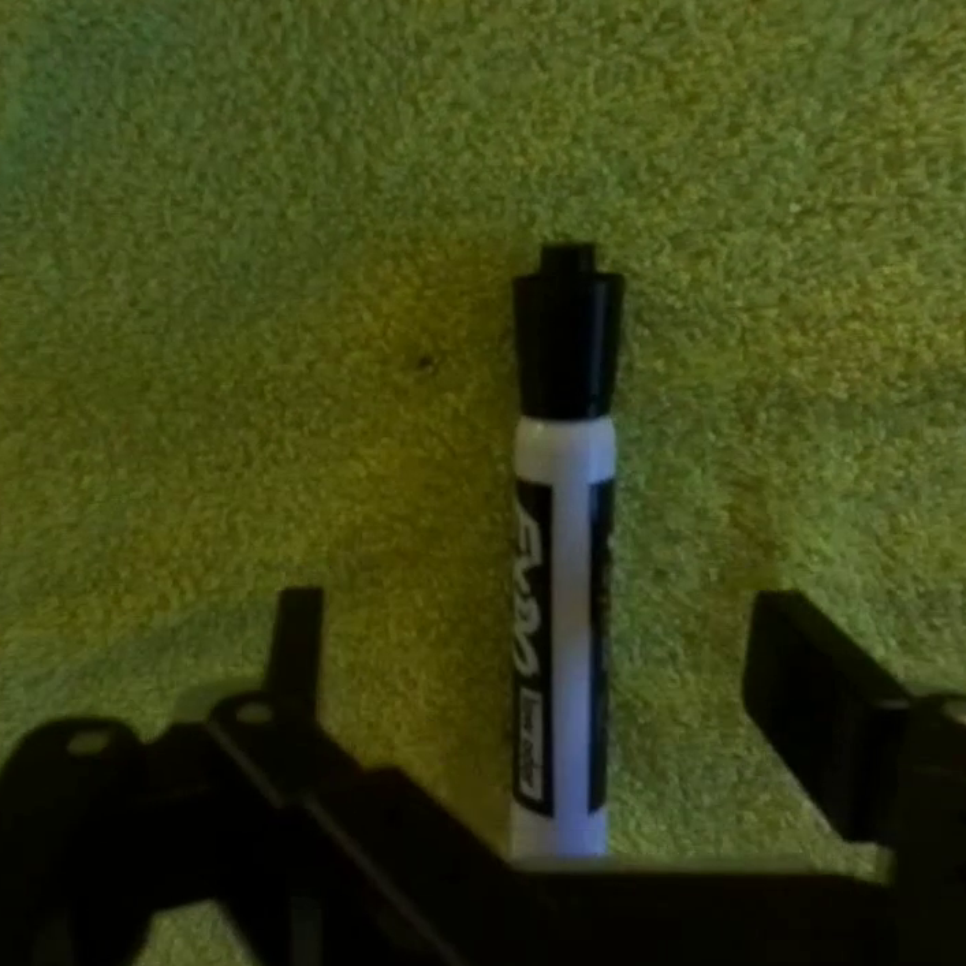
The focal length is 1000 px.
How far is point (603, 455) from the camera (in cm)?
17.1
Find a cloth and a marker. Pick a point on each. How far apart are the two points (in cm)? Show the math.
Cloth: at (92, 342), depth ~ 19.2 cm
Marker: at (570, 614), depth ~ 17.8 cm
Gap across the image ~ 10.2 cm
Depth gap = 19.2 - 17.8 = 1.4 cm
Total distance = sqrt(gap across the image**2 + depth gap**2) = sqrt(10.2**2 + 1.4**2) = 10.3 cm
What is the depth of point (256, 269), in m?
0.183
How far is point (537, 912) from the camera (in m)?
0.079
